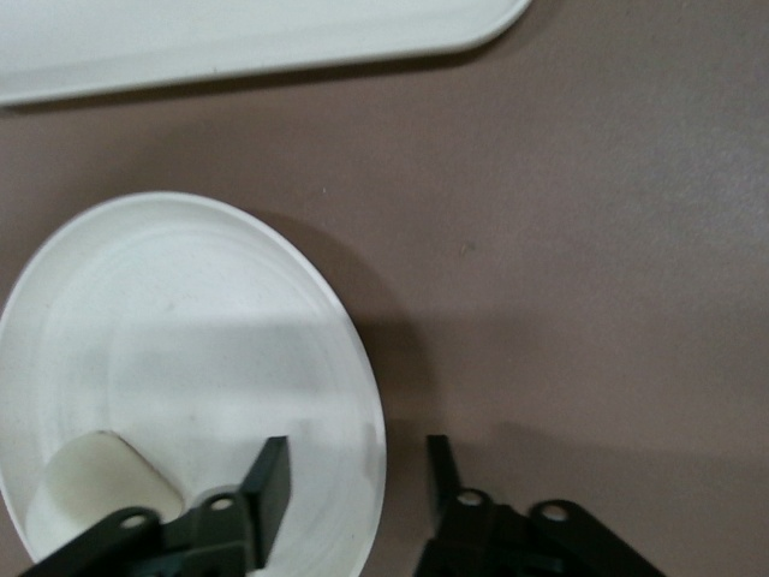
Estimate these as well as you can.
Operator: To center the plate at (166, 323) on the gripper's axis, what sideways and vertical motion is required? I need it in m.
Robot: Left by 0.090 metres / up by 0.039 metres.
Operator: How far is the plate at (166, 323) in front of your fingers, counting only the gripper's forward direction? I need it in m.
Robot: ~0.053 metres.
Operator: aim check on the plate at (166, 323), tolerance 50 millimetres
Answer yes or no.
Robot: No.
